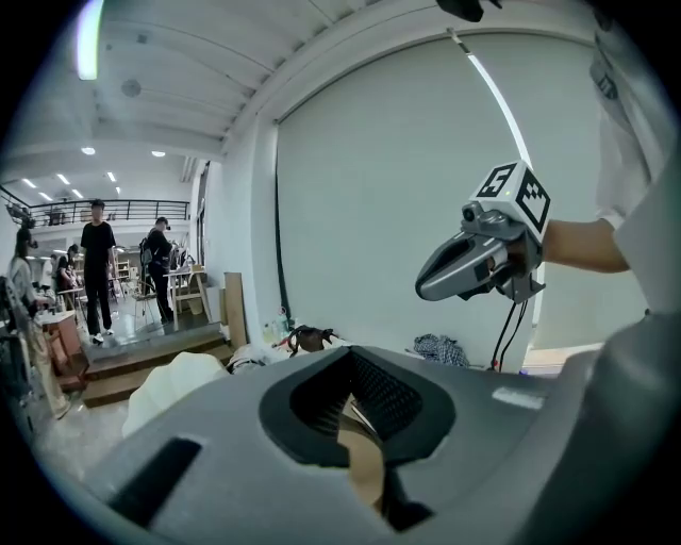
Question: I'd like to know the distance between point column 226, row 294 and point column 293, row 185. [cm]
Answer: roughly 160.1 centimeters

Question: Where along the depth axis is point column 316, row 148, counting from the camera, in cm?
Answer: roughly 105.4 centimeters

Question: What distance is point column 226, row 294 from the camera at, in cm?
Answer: roughly 178.3 centimeters

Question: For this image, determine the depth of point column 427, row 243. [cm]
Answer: roughly 71.5 centimeters

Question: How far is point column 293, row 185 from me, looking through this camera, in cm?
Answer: roughly 124.0 centimeters

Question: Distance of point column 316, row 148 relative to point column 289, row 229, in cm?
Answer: roughly 68.8 centimeters

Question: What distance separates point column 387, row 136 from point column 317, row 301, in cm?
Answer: roughly 118.9 centimeters

